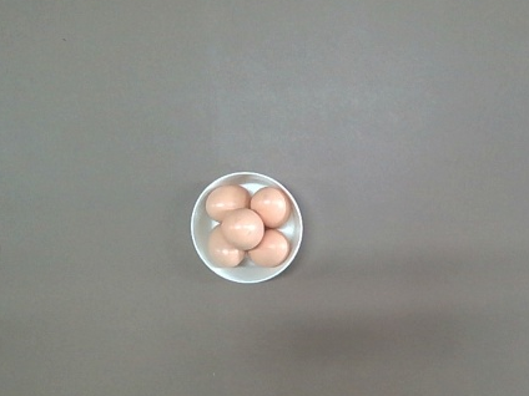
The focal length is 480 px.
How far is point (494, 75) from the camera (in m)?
0.54
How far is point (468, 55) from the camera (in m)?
0.54
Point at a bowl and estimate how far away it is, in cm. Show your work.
Pixel: (247, 272)
Endpoints: (191, 227), (302, 227)
Apparent span = 302 - 191 = 111 px
Real span: about 12.0 cm
Distance = focal length * real span / apparent span = 480 * 12.0 / 111 = 51.9 cm
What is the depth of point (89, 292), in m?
0.57
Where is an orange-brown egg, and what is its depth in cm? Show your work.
Pixel: (268, 202)
Endpoints: (259, 191), (285, 221)
Apparent span = sqrt((285 - 259)^2 + (221 - 191)^2) = 40 px
Real span: about 4.2 cm
Distance = focal length * real span / apparent span = 480 * 4.2 / 40 = 50.4 cm
